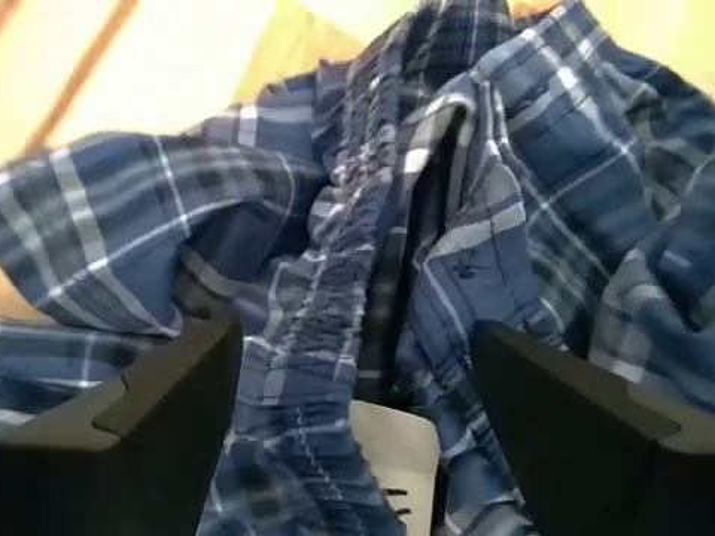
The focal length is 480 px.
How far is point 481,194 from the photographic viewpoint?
12.8 cm

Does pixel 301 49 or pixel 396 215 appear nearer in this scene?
pixel 396 215

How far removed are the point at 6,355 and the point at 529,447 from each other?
139 mm

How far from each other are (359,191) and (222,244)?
4.4cm

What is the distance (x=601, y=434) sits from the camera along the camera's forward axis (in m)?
0.070

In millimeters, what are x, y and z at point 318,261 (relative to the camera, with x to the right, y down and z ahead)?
(-11, -2, 132)

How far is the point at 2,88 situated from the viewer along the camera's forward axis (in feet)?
0.496

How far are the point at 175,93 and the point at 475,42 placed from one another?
0.344 ft

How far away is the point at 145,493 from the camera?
60 millimetres

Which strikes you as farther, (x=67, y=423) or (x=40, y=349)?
(x=40, y=349)

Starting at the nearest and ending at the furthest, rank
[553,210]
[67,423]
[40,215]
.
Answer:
1. [67,423]
2. [40,215]
3. [553,210]

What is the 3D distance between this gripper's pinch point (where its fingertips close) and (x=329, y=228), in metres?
0.038

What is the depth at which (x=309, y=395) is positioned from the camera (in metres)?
0.117

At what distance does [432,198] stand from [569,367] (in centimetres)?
6.7

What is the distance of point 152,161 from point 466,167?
3.41 inches

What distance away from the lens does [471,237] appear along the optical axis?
129 mm

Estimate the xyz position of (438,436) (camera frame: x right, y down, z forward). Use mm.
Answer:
(22, 47, 136)

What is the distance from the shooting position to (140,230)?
0.125 metres

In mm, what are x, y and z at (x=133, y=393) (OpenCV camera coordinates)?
(-33, 18, 67)

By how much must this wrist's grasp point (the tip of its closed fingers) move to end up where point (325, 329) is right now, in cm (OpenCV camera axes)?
(-0.8, -0.3, 1.1)

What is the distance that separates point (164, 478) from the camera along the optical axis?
6.5 cm

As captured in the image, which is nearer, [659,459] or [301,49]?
[659,459]

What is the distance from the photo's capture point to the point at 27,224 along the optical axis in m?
0.118

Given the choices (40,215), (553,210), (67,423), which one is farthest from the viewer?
(553,210)

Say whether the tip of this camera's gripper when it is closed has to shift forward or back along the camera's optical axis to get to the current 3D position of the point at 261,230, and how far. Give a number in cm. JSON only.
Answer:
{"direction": "forward", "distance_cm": 3.3}

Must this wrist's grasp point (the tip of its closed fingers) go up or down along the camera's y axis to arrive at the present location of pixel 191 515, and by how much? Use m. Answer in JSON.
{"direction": "down", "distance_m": 0.022}

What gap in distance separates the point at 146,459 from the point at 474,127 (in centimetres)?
11.7
